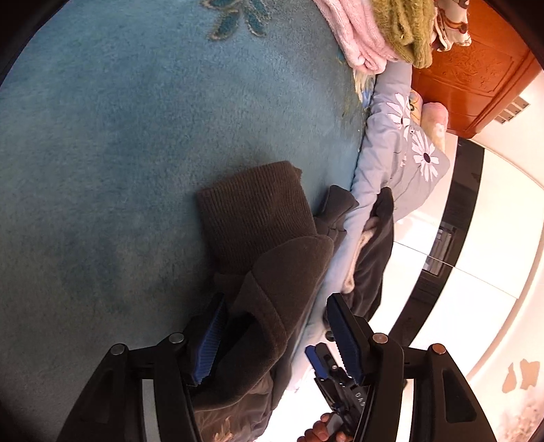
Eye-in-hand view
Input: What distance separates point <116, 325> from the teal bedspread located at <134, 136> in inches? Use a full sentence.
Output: Point <116, 325> and the teal bedspread located at <134, 136> are 3.3 in apart.
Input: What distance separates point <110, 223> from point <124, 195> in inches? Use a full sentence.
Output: Point <110, 223> and point <124, 195> are 0.5 in apart.
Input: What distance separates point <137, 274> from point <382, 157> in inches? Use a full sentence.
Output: Point <137, 274> and point <382, 157> are 18.0 in apart.
